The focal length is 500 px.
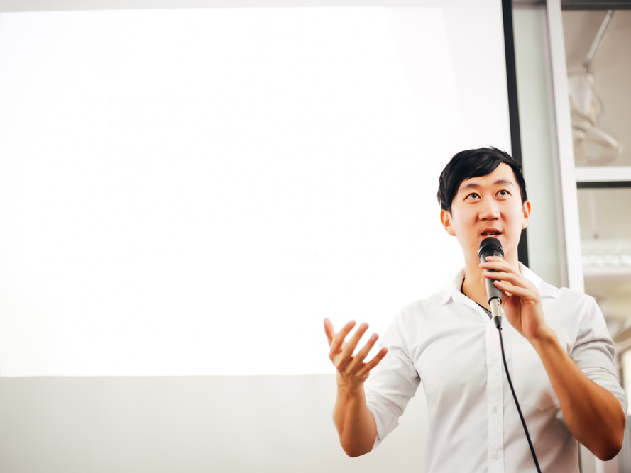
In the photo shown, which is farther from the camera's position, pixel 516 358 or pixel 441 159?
pixel 441 159

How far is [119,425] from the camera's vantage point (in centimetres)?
195

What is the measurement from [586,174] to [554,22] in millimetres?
721

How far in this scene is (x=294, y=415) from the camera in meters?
1.95

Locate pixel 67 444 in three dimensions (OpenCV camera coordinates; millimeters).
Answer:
(-961, 810, 1942)

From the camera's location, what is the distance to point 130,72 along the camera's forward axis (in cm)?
218

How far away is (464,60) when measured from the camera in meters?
2.15

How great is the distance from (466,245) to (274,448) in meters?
1.15

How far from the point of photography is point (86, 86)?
217cm

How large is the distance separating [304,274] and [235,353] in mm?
413

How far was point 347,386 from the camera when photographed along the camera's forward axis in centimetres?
118

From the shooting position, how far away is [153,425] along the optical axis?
1.94m

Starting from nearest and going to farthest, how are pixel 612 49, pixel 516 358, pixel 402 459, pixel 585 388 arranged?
pixel 585 388 → pixel 516 358 → pixel 402 459 → pixel 612 49

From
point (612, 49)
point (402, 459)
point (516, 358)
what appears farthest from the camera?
point (612, 49)

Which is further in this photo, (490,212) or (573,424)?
(490,212)

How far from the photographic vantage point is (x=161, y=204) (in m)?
2.08

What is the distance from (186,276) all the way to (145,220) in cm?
29

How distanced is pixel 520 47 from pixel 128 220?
6.36 feet

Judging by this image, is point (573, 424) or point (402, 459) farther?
point (402, 459)

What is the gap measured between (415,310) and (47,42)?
199cm

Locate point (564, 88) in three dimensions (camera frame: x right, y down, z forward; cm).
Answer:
(111, -66, 218)

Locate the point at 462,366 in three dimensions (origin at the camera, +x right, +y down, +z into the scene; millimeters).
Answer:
(376, 332, 1259)

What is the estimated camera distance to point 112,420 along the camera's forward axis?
1953mm
